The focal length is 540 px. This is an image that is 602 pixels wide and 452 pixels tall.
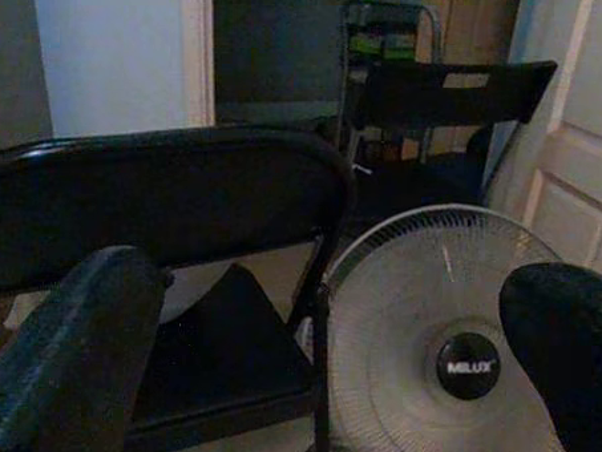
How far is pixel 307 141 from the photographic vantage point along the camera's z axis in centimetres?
49.2

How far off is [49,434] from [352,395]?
710mm

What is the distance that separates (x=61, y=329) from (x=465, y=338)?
71.3 cm

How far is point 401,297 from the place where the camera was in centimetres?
74.4

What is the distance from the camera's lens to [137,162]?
446 millimetres

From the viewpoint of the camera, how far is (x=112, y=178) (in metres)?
0.449

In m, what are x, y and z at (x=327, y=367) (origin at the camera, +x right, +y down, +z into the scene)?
(0.034, 0.180, 0.684)

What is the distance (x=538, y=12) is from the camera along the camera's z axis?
107.0cm

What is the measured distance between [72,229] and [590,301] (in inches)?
18.33

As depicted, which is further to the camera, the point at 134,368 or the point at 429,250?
the point at 429,250

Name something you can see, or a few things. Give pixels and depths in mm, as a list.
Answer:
- fan (453, 366): 712 mm

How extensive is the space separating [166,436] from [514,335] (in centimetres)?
58.1

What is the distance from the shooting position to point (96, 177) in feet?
1.451

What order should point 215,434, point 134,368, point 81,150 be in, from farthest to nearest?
point 215,434
point 81,150
point 134,368

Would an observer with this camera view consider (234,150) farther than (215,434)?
No

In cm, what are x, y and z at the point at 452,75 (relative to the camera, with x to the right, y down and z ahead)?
(24.8, -24.8, 89.2)

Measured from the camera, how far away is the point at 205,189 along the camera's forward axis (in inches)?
19.49

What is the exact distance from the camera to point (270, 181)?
1.694 feet
